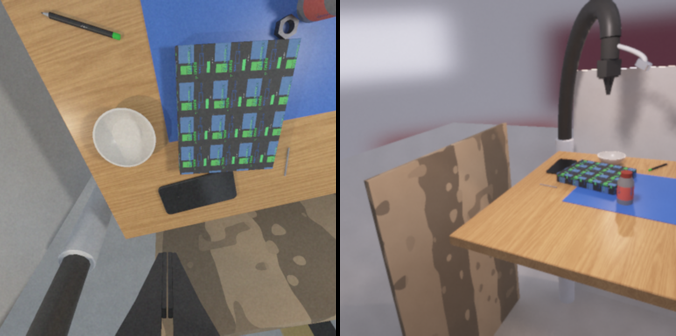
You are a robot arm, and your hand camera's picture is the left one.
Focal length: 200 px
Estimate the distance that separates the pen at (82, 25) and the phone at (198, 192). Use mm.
336mm

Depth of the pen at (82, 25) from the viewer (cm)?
27.7cm

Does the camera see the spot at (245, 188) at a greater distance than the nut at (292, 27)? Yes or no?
Yes

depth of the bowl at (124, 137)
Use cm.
35.9cm

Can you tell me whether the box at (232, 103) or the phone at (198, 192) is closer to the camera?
The box

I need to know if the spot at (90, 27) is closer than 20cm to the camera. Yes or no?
No

